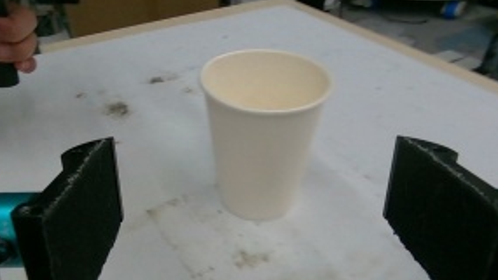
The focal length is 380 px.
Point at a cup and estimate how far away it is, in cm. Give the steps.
Position in the image: (266, 84)
Endpoints: (265, 49), (265, 219)
Size in pixels = 219 - 49 = 170 px
Real size: about 10.9 cm
Distance from the camera = focal length * real size / size in pixels = 380 * 10.9 / 170 = 24.4 cm
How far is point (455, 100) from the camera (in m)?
0.373
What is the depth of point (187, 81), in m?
0.405
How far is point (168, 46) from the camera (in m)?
0.474
